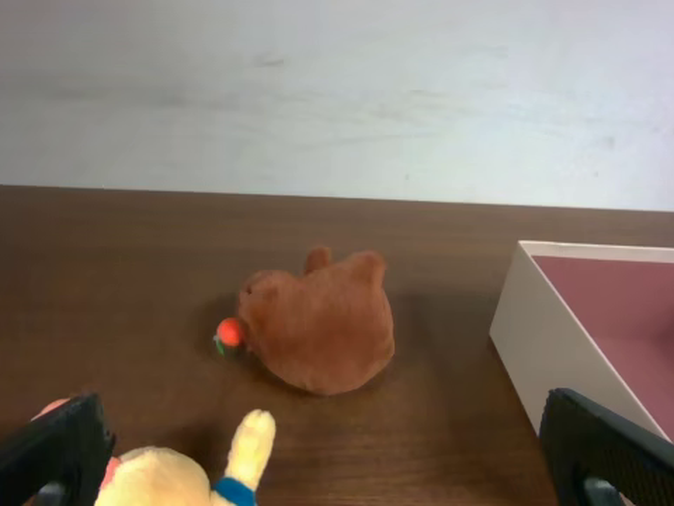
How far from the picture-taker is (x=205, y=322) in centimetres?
38.1

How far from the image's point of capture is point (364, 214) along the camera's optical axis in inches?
23.21

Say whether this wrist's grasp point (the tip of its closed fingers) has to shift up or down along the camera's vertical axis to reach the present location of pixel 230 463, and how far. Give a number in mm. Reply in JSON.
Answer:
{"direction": "down", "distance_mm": 67}

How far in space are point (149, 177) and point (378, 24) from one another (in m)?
0.348

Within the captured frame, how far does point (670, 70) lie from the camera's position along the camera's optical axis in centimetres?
57.4

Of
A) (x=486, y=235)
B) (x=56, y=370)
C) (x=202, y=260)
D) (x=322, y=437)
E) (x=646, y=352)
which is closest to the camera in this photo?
(x=322, y=437)

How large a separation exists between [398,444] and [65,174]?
0.548m

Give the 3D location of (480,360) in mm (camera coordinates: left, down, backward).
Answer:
(-115, 86, -366)

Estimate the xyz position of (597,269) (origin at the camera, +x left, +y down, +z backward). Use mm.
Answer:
(-204, 13, -359)

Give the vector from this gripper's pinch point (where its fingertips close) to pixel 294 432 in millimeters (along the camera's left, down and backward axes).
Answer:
(25, 82, -199)

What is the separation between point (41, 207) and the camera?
541mm

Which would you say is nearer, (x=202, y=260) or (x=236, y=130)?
(x=202, y=260)

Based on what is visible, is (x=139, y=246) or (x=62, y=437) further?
(x=139, y=246)

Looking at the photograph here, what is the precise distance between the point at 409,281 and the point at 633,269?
0.191 metres

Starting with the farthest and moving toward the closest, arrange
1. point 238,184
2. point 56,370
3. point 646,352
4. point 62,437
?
point 238,184 > point 646,352 > point 56,370 > point 62,437

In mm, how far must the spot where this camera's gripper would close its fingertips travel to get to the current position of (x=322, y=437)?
214

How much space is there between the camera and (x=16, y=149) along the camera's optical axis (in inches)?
22.53

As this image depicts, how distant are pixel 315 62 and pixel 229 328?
1.174ft

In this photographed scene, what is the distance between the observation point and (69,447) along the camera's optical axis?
0.080 metres

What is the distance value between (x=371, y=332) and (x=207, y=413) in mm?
122

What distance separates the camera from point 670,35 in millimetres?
553

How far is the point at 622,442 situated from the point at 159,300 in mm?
389

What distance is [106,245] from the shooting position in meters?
0.478

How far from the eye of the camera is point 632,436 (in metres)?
0.071

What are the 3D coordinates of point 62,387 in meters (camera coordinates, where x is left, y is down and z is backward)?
(0.191, 0.093, -0.311)

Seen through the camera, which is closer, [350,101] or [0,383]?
[0,383]

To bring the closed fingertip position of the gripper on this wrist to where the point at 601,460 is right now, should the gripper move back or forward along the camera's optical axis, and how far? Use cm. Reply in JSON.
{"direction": "back", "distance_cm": 1.9}
